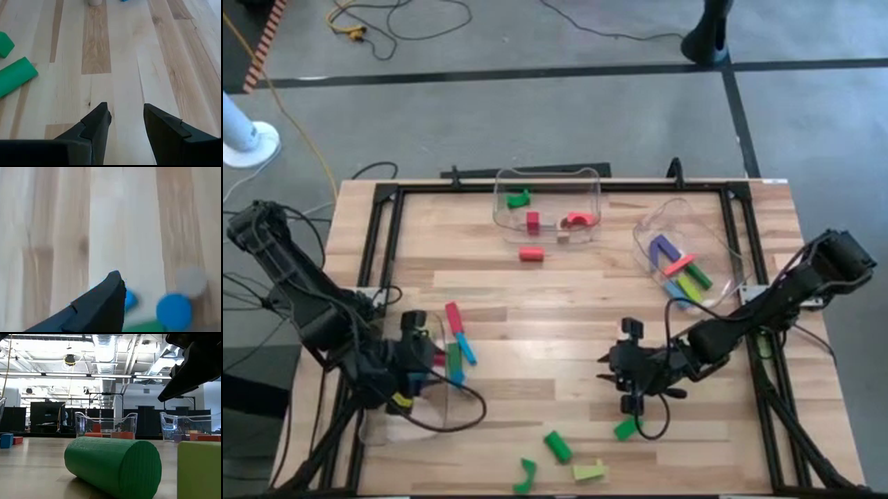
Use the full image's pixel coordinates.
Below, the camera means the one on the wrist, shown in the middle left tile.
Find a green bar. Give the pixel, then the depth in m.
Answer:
[139,331], 0.247 m

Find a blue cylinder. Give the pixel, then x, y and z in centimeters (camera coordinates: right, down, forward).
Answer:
(174, 310), at (5.3, 5.1, 20.2)

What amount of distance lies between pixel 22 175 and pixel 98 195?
11.4 cm

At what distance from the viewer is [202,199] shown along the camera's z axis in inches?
11.40

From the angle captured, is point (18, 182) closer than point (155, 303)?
No

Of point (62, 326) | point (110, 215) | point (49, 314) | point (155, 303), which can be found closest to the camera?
point (62, 326)

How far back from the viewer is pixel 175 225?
288 millimetres

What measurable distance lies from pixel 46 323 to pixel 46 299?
0.239 meters

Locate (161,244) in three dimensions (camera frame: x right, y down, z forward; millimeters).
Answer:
(60, -5, 285)

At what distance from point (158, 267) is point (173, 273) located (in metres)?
0.019

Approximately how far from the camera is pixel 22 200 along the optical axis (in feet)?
1.146

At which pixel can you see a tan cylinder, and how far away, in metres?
[192, 282], 0.207 metres

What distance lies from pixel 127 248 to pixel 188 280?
3.98 inches

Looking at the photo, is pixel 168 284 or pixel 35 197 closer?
pixel 168 284

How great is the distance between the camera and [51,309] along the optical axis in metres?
0.293

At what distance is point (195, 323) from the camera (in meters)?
0.250

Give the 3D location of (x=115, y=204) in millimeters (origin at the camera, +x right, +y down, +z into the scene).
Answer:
(8, -57, 316)

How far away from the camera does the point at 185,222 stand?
0.939 ft

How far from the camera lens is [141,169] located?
323 millimetres

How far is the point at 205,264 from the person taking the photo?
0.871 ft
